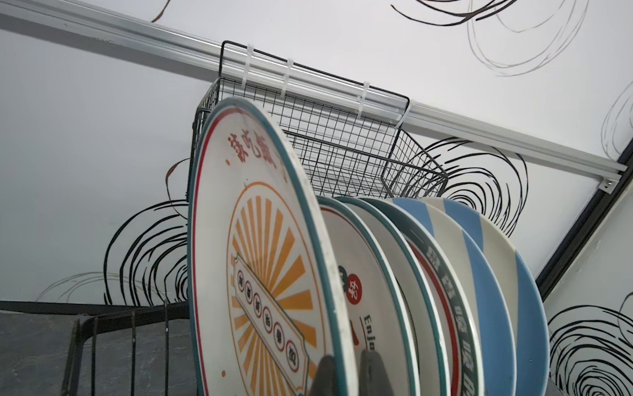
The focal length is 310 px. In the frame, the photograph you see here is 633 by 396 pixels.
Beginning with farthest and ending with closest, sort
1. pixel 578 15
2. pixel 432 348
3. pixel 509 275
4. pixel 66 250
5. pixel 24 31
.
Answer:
pixel 66 250, pixel 578 15, pixel 24 31, pixel 509 275, pixel 432 348

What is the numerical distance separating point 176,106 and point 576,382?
0.929 m

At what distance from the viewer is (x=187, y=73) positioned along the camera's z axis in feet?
1.402

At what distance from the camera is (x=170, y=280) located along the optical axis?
58.5 centimetres

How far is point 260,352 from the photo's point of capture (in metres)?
0.167

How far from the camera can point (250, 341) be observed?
0.577 ft

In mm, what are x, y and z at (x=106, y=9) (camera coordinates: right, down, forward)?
(-235, -200, 373)

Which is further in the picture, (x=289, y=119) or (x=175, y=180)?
(x=175, y=180)

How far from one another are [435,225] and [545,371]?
113mm

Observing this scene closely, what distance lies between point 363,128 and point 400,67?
0.101m

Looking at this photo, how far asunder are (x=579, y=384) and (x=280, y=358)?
81.3 cm

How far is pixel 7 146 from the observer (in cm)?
45.4

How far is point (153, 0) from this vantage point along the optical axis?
1.269 ft

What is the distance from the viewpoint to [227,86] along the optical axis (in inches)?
15.92

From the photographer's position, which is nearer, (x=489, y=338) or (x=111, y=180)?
(x=489, y=338)

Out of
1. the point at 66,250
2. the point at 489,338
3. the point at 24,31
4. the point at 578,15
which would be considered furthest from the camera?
the point at 66,250

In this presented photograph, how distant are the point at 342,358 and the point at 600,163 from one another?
2.425 ft

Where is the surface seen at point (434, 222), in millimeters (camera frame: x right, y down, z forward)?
(88, 17, 219)

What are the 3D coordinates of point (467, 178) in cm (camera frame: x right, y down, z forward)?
(29.2, -3.4, 56.2)

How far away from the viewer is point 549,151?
51.7 cm

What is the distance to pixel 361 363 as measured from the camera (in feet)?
0.286

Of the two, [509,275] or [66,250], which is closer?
[509,275]

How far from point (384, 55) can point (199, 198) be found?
1.168 ft
